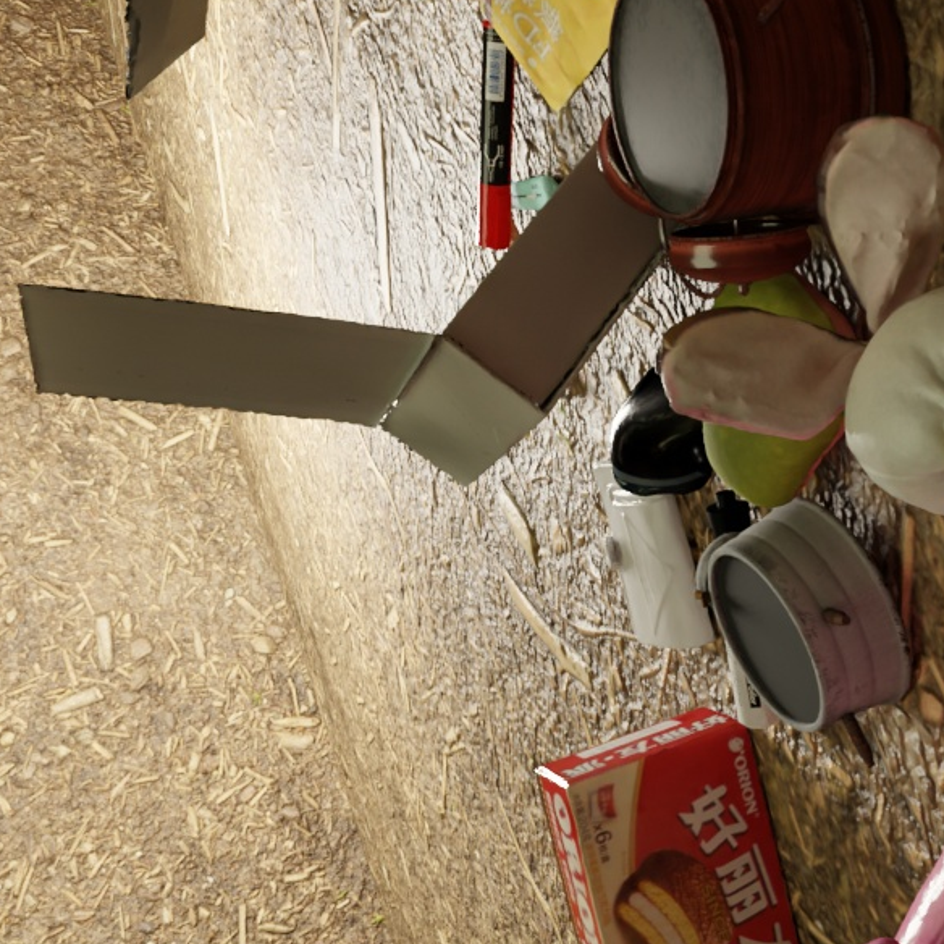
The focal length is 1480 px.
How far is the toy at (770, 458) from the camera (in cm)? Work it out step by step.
Edges: (784, 273), (770, 510)
Actual size across the view ~ 10.3 cm
Size in the image = sqrt((784 - 770)**2 + (510 - 273)**2) = 237 px
Depth = focal length * actual size / size in the image = 1480 * 10.3 / 237 = 64.3 cm
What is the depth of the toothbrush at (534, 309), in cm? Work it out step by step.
Edges: (534, 217), (544, 412)
Actual size across the view ~ 12.8 cm
Size in the image = sqrt((544 - 534)**2 + (412 - 217)**2) = 195 px
Depth = focal length * actual size / size in the image = 1480 * 12.8 / 195 = 97.1 cm
